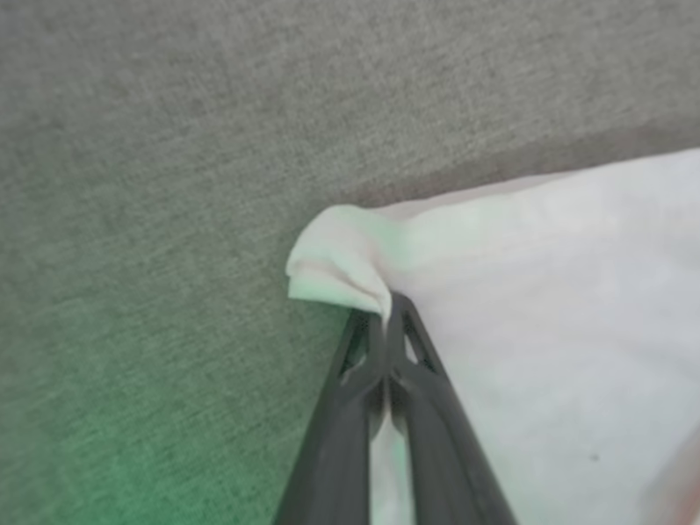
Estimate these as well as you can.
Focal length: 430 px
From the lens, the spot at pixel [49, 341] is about 100 millimetres away.
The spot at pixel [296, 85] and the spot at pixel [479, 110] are 51 millimetres apart.
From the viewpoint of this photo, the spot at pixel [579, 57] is 123 millimetres away.
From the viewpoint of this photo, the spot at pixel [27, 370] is 99 millimetres away.
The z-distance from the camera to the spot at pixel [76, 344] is 101 millimetres.
